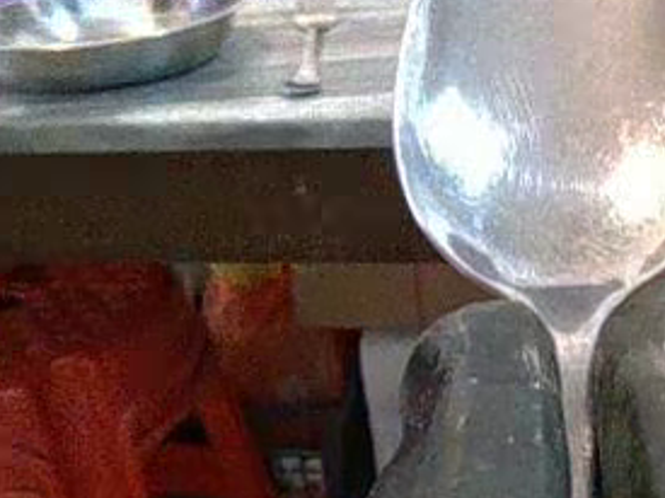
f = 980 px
1. Work out how far the spot at (639,349) is from the camera's viewpoint. Answer in centimetres.
8.4 cm
2. Could you check which is nearer to the camera, the spot at (651,129) or the spot at (3,286)?
the spot at (651,129)
3. Let me know the depth of the spot at (257,204). Answer in centimetres.
53.5 cm
4. What's the depth of the spot at (117,59) in this frame in centimetres?
52.2 cm
5. camera to the spot at (301,276) longer than camera to the spot at (168,71)? Answer yes or no.
yes
